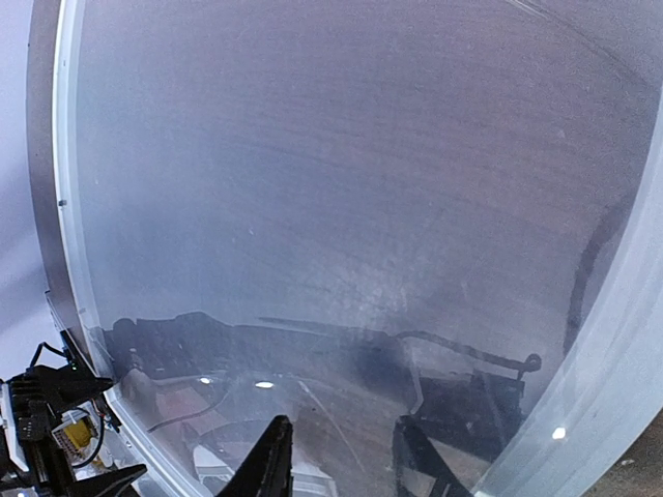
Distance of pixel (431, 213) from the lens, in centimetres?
Approximately 7.5 centimetres.
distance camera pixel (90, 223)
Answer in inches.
Maybe 8.3 inches.
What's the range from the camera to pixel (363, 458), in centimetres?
11.0 centimetres, roughly.
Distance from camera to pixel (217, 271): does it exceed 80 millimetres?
yes
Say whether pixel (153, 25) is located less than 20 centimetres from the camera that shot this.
yes
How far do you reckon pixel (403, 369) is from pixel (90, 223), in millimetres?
Around 234 millimetres.
